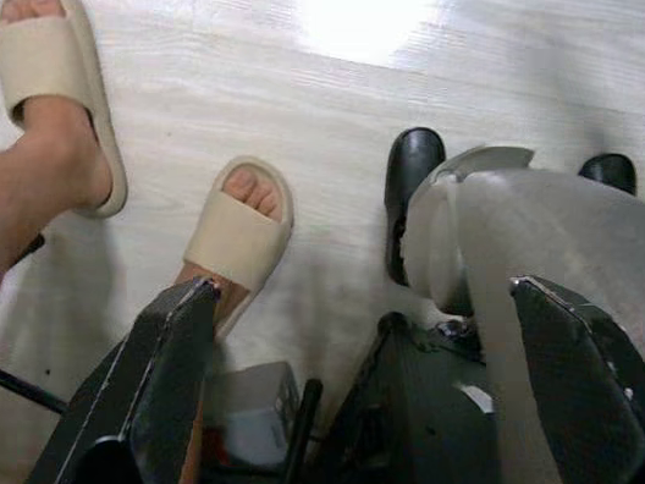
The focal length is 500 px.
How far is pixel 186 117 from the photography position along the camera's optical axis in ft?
1.963

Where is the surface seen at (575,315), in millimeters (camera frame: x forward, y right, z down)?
(85, 44, 13)

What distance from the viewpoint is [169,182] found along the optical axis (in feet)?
2.033

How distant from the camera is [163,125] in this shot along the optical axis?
602mm

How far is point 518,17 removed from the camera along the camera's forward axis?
21.67 inches

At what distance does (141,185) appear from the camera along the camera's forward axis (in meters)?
0.623

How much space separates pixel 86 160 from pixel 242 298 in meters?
0.234

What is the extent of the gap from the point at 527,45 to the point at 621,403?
0.575m

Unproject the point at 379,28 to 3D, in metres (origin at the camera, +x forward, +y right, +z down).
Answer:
(0.561, 0.064, -0.240)

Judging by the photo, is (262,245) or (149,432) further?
(262,245)

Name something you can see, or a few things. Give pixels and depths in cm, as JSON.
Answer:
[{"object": "pale wood floor", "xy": [306, 48], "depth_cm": 57.1}]

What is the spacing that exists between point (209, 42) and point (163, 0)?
6.8cm

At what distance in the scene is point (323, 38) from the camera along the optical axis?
567 mm

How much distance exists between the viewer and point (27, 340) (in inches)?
26.90

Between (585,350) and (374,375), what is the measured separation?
501 mm

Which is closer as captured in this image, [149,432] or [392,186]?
[149,432]

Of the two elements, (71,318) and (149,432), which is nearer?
(149,432)

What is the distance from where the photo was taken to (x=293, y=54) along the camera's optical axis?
1.881 ft
